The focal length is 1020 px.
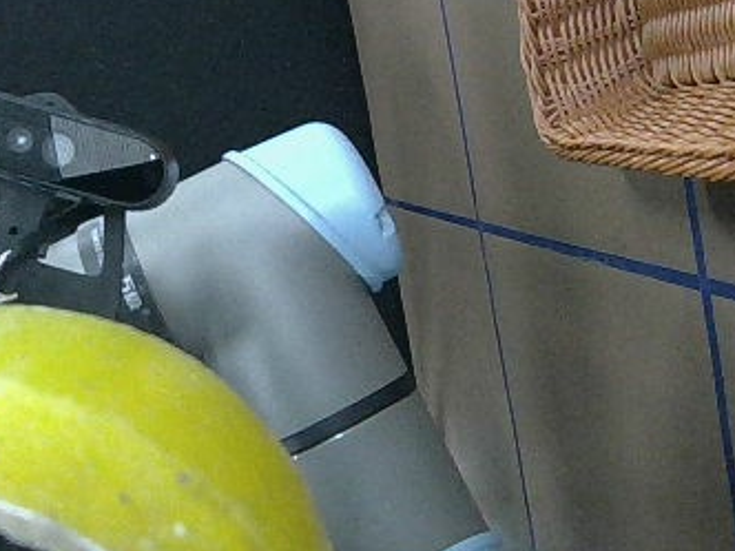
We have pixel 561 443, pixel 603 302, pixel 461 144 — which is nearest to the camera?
pixel 603 302

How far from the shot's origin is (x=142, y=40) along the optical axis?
1.330m

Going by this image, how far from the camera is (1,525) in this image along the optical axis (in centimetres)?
15.5

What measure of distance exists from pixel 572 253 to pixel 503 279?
0.584 feet

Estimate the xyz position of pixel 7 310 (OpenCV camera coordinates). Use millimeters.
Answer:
(-66, 7, 185)

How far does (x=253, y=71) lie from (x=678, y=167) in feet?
3.190

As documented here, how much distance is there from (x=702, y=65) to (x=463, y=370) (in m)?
0.679

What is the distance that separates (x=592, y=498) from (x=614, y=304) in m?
0.210

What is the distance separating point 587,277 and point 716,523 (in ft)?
0.636

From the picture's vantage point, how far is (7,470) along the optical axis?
14.9cm

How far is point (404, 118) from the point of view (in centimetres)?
119.9

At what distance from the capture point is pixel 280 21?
4.481 ft

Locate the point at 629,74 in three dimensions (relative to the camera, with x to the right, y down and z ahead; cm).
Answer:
(15.1, -11.6, 59.3)

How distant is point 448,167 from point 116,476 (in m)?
0.928

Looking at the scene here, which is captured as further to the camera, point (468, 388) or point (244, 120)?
point (244, 120)

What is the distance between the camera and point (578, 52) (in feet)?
1.960

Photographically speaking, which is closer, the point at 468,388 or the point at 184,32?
the point at 468,388

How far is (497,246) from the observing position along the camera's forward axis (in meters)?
0.965

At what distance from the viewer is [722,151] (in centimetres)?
43.8

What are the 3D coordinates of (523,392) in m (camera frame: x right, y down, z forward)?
(0.145, 0.109, 0.988)

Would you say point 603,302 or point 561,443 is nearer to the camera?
point 603,302

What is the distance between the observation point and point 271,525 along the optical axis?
0.567ft

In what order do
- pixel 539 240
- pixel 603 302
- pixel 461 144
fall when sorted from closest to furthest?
pixel 603 302
pixel 539 240
pixel 461 144
